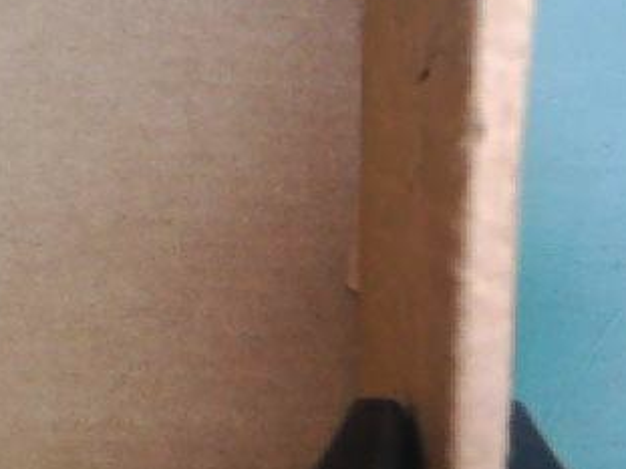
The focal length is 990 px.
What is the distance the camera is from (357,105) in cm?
18.1

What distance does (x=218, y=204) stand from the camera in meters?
0.19

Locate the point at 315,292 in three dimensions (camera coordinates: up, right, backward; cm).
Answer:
(-1.1, 0.0, -18.9)

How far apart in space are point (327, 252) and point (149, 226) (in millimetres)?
33

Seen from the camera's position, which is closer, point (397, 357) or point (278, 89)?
point (397, 357)

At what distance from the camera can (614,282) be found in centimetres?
18.8

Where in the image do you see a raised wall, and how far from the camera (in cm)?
(459, 178), 8.4 cm

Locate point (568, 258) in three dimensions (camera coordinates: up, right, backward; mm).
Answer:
(-5, 49, -188)

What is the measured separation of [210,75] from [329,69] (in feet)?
0.07

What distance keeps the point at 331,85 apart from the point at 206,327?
2.02 inches

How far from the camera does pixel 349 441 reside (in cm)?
10.5

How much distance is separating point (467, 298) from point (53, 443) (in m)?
0.13

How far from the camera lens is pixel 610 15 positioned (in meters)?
0.18

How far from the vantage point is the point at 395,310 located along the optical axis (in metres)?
0.13

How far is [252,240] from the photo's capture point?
0.618 ft

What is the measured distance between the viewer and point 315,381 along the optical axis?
7.55 inches

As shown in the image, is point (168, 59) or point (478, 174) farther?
point (168, 59)

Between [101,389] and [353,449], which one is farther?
[101,389]
